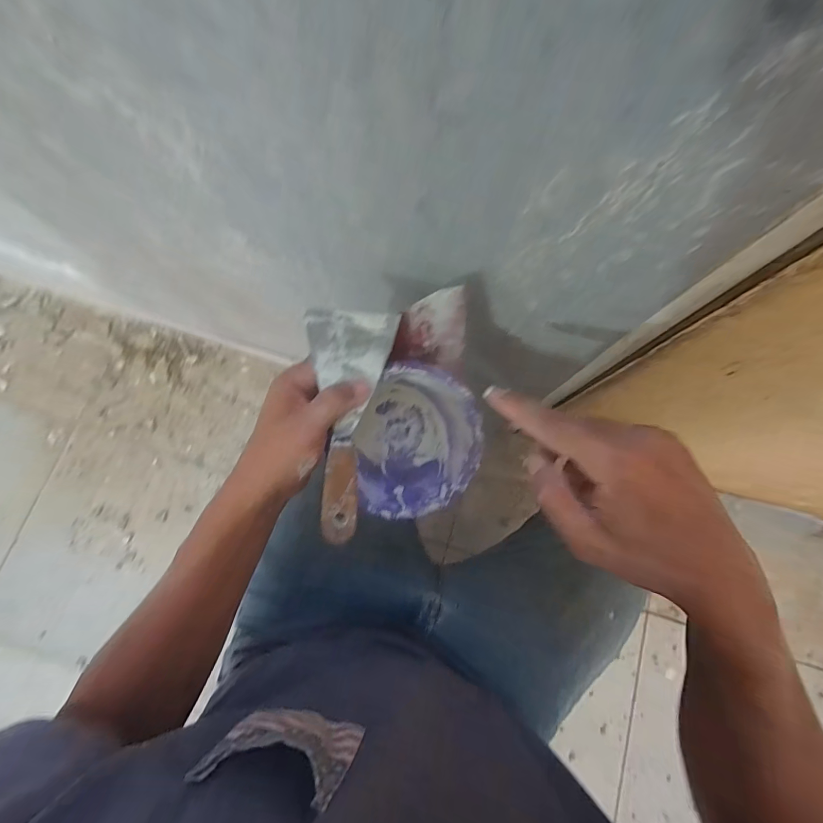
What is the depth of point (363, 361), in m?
0.289
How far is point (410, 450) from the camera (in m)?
0.316
